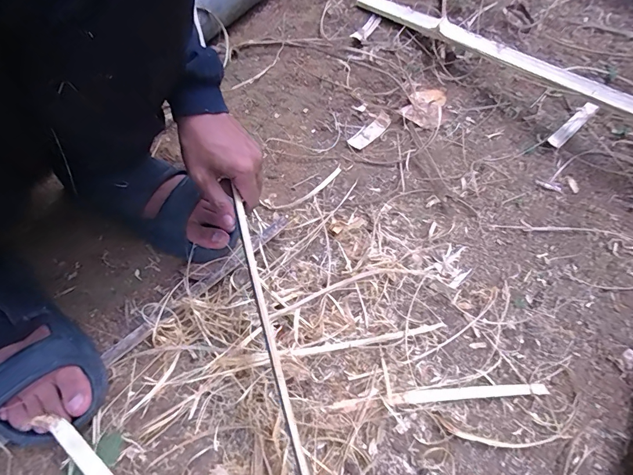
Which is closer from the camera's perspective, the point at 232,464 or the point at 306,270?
the point at 232,464

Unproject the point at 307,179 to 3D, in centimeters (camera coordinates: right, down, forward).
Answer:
(-1.5, -9.4, 60.9)

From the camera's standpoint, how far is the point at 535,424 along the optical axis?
44.6 centimetres

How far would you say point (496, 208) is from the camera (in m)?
0.597

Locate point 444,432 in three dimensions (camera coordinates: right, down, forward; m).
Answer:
(0.146, 0.223, 0.428)

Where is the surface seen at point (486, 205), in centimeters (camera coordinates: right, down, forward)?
(27.1, -5.0, 59.7)

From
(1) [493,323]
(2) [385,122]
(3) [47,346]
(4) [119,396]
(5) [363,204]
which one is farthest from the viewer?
(2) [385,122]

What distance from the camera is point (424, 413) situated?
439mm

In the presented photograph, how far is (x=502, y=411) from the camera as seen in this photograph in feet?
1.488

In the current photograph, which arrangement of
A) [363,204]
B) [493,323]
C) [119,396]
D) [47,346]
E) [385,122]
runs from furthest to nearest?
1. [385,122]
2. [363,204]
3. [493,323]
4. [119,396]
5. [47,346]

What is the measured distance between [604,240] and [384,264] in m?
0.345

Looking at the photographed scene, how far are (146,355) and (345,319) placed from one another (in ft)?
0.831

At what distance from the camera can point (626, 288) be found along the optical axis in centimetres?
52.2

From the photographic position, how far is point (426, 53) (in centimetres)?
75.0

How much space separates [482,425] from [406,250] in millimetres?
233

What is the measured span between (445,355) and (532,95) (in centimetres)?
54.4

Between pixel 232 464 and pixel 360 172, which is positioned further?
pixel 360 172

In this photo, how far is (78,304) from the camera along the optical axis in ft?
1.596

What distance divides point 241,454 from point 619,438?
1.452 ft

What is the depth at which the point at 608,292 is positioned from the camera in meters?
0.522

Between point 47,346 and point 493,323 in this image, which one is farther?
point 493,323

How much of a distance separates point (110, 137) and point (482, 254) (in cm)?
49.7

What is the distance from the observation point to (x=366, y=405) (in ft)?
1.456
